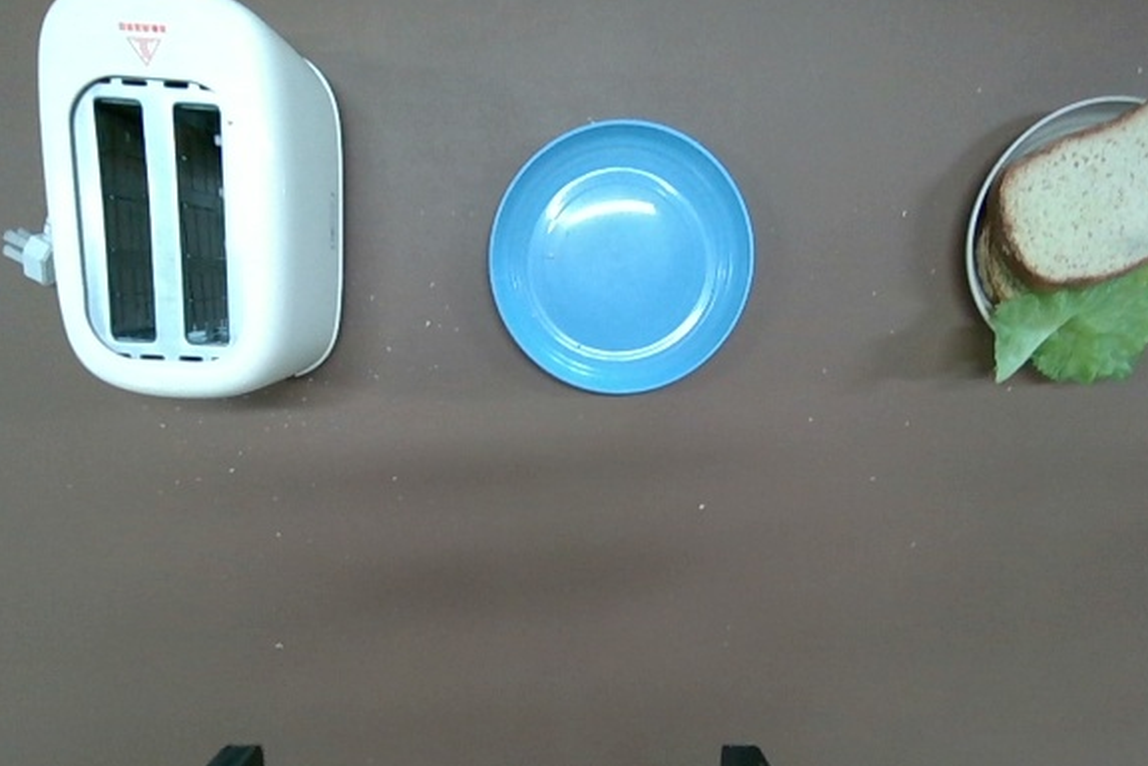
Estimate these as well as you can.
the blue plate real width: 0.199 meters
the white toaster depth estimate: 0.435 meters
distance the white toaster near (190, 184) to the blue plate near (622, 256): 0.305 meters
